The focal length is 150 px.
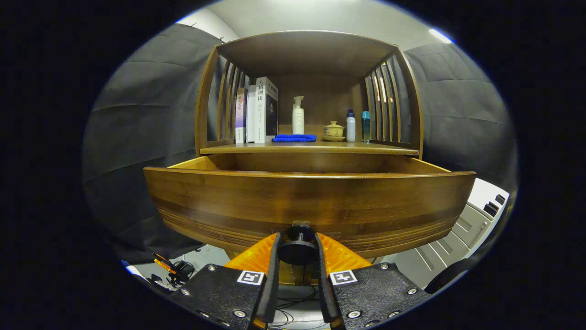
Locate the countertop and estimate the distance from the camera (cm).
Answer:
(393,148), 28.6 cm

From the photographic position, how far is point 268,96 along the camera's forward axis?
1.476ft

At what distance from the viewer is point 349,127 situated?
496 millimetres

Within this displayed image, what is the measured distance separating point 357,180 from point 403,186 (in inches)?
2.27

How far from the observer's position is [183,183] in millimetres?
149

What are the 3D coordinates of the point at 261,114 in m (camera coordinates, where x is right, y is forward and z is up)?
(-0.112, 0.439, 0.208)

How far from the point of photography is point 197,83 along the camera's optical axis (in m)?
0.715

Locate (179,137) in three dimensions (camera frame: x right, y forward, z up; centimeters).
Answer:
(-72.3, 69.6, 23.6)

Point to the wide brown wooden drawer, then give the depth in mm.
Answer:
(310,206), 141 mm

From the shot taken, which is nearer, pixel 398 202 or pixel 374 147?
pixel 398 202

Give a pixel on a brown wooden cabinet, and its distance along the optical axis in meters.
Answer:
[306, 91], 0.571 meters

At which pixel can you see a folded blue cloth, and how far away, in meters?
(294, 138), 0.485 meters

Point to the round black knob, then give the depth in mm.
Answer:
(297, 249), 109 mm

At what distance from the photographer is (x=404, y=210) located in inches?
5.38

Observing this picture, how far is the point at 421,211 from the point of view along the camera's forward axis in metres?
0.136

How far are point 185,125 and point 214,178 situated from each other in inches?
36.00

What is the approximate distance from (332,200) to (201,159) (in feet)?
0.981

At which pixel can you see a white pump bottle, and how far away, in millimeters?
(298, 115), 505 millimeters

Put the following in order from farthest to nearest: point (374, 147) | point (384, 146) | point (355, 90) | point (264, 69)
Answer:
point (355, 90) → point (264, 69) → point (384, 146) → point (374, 147)

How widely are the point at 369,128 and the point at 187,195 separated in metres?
0.608

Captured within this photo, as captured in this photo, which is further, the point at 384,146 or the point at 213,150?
the point at 384,146

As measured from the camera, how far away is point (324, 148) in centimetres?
29.1

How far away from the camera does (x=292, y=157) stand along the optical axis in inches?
15.54
